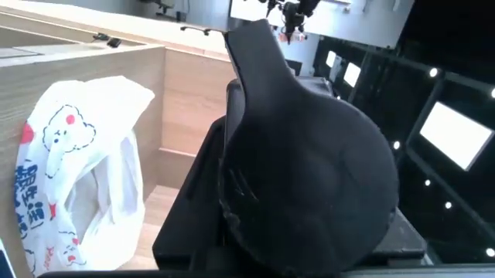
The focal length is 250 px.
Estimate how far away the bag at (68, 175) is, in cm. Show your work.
Physical size ≈ 22.0 cm
Opposite edges: (15, 171), (142, 181)
Apparent size = sqrt((142 - 15)^2 + (181 - 171)^2) = 127 px
Distance from the camera = focal length * physical size / apparent size = 250 * 22.0 / 127 = 43.3 cm
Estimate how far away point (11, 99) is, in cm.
29.0
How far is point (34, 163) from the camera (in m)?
0.31
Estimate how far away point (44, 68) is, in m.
0.32
